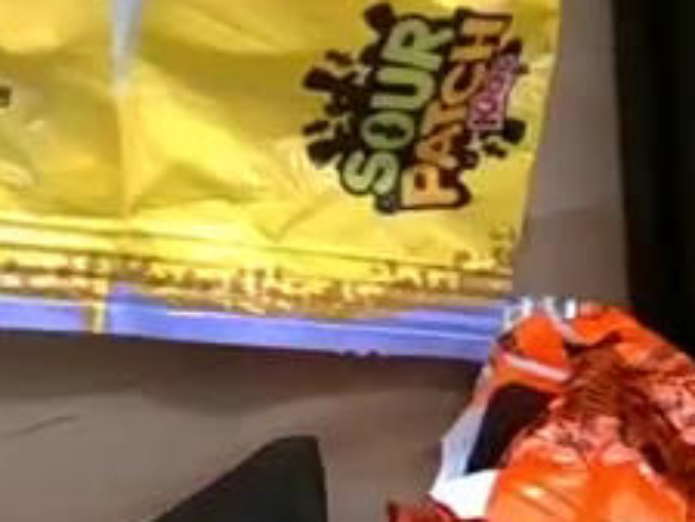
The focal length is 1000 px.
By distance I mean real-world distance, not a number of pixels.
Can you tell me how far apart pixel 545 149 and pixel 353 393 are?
3.3 cm

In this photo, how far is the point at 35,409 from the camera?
0.098 metres

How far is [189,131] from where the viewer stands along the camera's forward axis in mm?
90

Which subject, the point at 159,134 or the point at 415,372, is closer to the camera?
the point at 159,134

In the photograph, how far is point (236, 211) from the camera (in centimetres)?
9.3

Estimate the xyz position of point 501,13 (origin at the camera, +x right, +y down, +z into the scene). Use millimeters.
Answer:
(15, -23, 95)

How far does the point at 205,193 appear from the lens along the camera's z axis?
0.092m

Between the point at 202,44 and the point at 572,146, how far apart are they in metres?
0.043

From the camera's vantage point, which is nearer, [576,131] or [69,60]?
[69,60]

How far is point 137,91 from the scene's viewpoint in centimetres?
8.7

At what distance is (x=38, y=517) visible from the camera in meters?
0.100

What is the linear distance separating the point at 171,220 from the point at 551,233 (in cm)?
4.3

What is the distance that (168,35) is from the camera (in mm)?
88

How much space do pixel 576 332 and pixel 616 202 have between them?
0.026 m

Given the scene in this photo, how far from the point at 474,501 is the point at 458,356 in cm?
2.2

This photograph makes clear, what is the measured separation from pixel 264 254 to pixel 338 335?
0.011 metres

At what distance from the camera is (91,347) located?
9.9cm

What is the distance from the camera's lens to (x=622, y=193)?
11.1cm

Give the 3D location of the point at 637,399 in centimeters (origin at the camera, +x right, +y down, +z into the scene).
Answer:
(2.7, 1.3, 8.9)

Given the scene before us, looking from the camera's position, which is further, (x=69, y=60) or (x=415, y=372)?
(x=415, y=372)

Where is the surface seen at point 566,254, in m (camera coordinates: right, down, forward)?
(0.025, -0.001, 0.111)
